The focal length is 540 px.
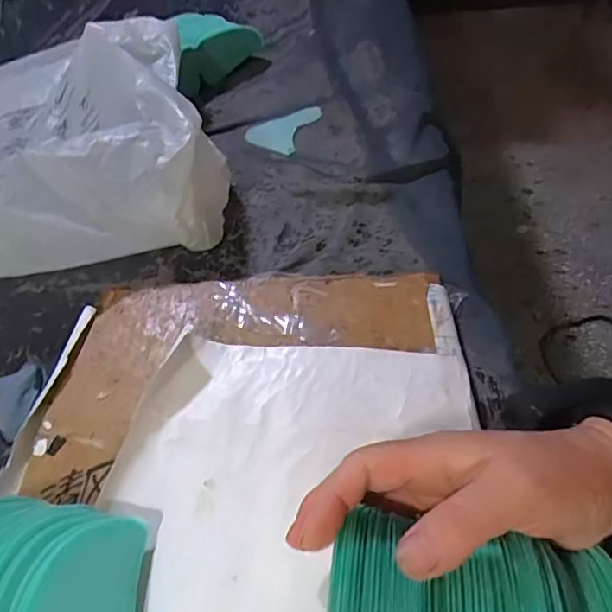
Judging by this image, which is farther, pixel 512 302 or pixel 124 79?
pixel 512 302

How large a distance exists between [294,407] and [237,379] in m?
0.050

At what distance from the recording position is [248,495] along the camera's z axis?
331mm

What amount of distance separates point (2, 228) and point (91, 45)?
30.6cm

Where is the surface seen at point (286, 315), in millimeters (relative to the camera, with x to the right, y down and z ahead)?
(-15, 7, 425)

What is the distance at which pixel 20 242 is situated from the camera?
427 mm

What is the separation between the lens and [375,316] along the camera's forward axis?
416 mm

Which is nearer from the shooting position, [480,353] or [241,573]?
[241,573]

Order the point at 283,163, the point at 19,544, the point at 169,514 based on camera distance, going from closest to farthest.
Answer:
the point at 19,544 → the point at 169,514 → the point at 283,163

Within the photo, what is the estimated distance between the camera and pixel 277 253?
1.631 feet

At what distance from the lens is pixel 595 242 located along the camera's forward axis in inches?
56.69

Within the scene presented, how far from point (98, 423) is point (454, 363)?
0.250m

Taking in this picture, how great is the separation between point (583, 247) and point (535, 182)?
306mm

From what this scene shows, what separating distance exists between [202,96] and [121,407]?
0.560 metres

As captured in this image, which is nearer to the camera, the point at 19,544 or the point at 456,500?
the point at 456,500

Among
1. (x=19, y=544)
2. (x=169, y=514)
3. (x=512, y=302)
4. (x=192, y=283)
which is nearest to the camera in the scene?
(x=19, y=544)

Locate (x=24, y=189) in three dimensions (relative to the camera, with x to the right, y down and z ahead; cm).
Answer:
(-22.6, -9.3, 43.3)

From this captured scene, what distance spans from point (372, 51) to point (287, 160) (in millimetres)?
315

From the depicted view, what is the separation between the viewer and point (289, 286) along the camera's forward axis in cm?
44.9

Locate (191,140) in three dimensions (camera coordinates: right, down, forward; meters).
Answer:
(-0.100, -0.145, 0.473)

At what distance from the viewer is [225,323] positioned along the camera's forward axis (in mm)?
427

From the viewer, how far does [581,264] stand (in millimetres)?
1406

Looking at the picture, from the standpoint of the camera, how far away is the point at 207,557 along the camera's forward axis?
0.309 metres
